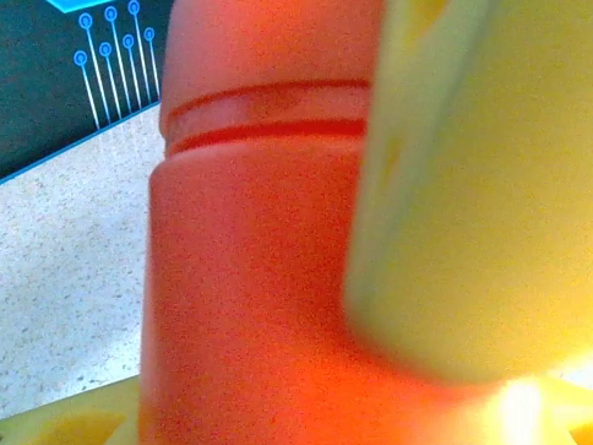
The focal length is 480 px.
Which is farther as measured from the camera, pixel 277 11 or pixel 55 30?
pixel 55 30

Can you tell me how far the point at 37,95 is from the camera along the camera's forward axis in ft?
1.821

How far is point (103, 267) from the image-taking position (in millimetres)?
441

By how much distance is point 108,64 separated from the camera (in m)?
0.618

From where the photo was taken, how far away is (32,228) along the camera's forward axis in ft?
1.564

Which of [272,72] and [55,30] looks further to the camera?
[55,30]

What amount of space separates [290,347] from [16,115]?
599 millimetres

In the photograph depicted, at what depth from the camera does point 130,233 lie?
478 millimetres

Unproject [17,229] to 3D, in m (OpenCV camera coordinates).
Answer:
(-0.267, 0.007, 0.474)

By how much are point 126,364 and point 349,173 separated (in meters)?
0.365

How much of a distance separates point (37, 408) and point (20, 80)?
22.01 inches

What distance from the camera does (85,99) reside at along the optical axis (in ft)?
1.997

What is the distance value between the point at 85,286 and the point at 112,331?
5.9 cm

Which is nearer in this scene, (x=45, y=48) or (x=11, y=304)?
(x=11, y=304)

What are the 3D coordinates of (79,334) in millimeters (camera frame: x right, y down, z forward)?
(-170, 88, 387)

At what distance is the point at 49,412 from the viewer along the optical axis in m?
0.070

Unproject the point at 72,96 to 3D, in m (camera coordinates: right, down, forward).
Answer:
(-0.272, -0.154, 0.594)

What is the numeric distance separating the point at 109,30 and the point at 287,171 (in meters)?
0.643

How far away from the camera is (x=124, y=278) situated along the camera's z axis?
1.418ft

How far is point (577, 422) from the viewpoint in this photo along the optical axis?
6.4cm

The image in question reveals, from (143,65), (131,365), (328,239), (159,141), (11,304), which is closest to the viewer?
(328,239)

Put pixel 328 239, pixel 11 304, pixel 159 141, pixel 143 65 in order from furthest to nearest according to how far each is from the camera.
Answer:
pixel 143 65, pixel 159 141, pixel 11 304, pixel 328 239
